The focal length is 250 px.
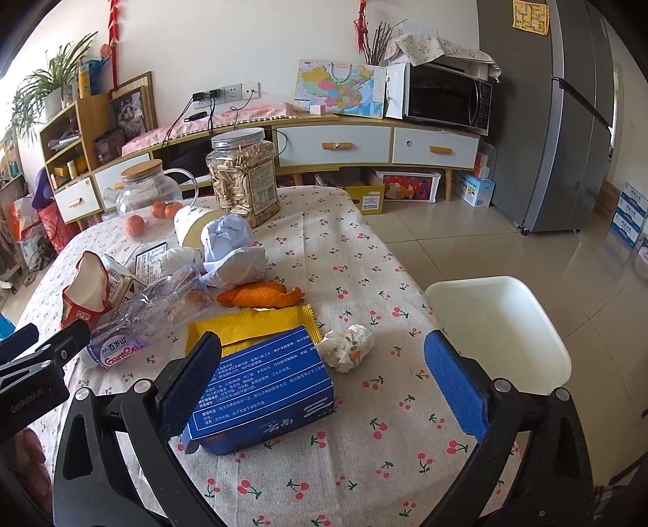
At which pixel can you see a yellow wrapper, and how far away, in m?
[251,324], 0.226 m

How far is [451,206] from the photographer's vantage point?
1.159 meters

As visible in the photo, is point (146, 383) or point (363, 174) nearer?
point (146, 383)

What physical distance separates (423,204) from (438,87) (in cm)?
58.8

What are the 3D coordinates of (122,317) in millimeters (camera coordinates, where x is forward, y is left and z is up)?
(184, 199, -52)

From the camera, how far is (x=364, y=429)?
6.27 inches

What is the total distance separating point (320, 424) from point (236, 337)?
0.107 m

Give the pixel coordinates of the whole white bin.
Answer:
(539,324)

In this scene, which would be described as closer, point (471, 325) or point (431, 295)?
point (431, 295)

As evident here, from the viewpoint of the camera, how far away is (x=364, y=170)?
1.178 meters

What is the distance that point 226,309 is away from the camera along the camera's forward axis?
0.258m

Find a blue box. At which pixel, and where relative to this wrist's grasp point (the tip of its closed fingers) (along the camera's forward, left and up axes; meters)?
[259, 389], offset (0.019, 0.044, -0.047)

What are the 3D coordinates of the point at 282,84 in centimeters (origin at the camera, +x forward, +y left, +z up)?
(96.1, 20.1, 86.6)

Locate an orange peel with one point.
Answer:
[259, 296]

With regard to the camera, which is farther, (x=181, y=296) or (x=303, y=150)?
(x=303, y=150)

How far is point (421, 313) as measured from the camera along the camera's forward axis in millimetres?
255

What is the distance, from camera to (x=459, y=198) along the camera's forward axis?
4.077ft

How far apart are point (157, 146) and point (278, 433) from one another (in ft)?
3.690

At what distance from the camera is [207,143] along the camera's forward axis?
930 millimetres

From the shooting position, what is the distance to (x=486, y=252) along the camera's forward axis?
85.8 centimetres

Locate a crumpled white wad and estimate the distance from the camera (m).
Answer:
[346, 347], 0.192 m

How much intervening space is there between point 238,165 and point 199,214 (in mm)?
92
